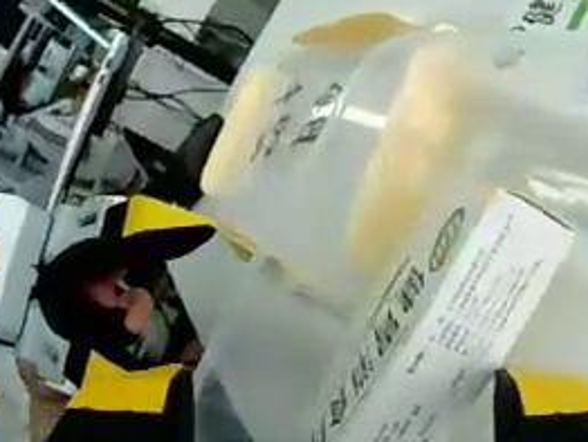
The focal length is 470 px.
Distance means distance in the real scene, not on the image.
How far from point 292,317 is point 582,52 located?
7.92 inches

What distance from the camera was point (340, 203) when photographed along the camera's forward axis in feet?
0.811

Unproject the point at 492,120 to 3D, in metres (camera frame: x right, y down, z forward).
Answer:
(0.082, -0.041, 0.180)

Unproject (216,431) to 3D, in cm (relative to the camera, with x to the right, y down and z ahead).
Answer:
(-5.3, 13.9, 28.9)

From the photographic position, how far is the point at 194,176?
0.458 m

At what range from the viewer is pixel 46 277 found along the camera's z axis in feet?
0.792

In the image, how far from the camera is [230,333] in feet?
1.062

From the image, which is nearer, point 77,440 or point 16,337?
point 77,440

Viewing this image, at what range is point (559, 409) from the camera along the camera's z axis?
0.082 metres

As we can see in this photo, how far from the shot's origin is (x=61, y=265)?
240 mm

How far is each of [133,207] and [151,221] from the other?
1.5 cm

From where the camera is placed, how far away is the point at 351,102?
271 mm

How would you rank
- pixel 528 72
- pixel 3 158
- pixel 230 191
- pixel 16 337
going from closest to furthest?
pixel 528 72 → pixel 16 337 → pixel 230 191 → pixel 3 158

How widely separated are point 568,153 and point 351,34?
0.172 metres

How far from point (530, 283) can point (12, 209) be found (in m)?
0.248

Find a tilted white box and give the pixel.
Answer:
(427,335)

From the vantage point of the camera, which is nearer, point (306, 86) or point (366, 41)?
point (366, 41)

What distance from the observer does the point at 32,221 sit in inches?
9.45
